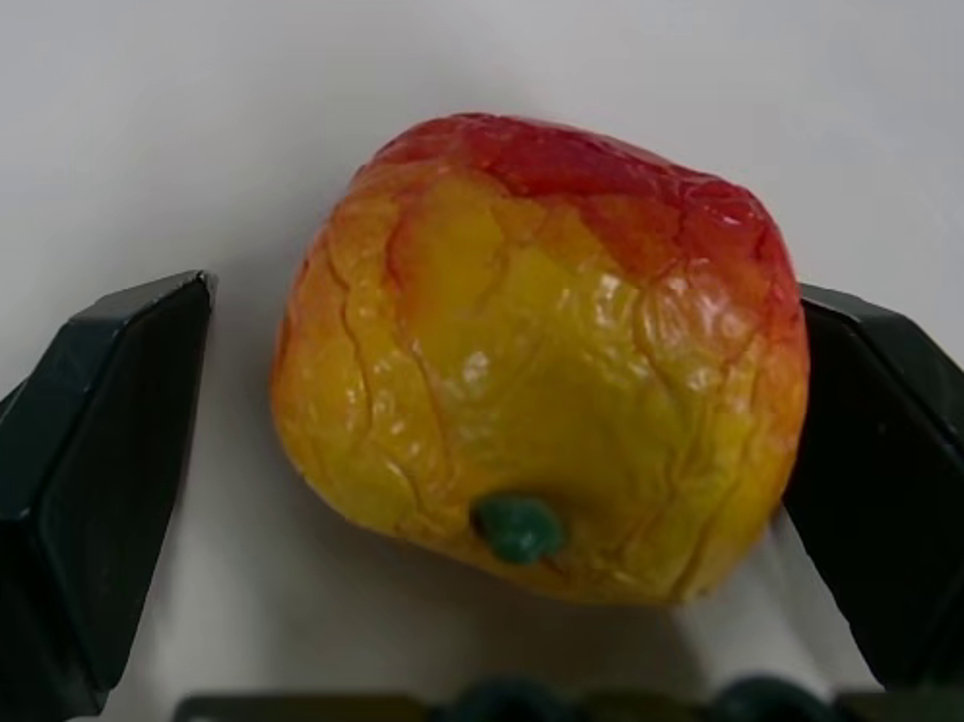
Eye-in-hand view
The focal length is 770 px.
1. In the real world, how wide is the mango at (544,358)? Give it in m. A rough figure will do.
0.05 m or so.
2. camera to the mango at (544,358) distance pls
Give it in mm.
65 mm, roughly.
